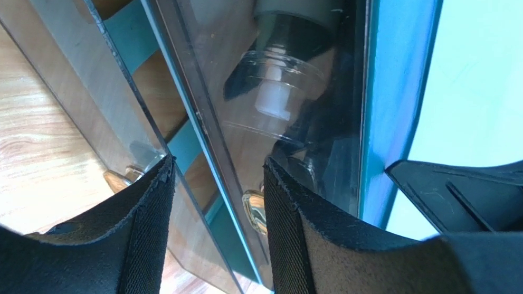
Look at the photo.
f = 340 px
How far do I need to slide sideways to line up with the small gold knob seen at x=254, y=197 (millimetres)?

Right 21 mm

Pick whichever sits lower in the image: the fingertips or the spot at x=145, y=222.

The spot at x=145, y=222

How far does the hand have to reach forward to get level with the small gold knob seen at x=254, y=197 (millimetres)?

16 mm

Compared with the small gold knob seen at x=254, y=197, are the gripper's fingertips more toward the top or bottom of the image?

Top

